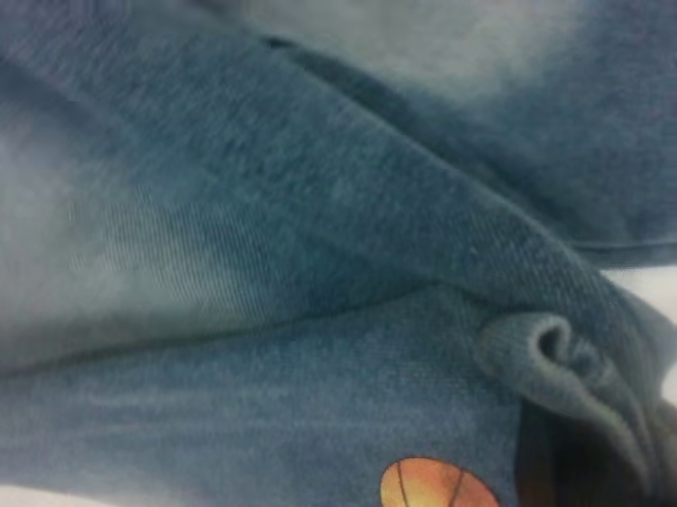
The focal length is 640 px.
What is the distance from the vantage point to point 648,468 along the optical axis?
11.1cm

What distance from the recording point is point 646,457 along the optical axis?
0.112 meters
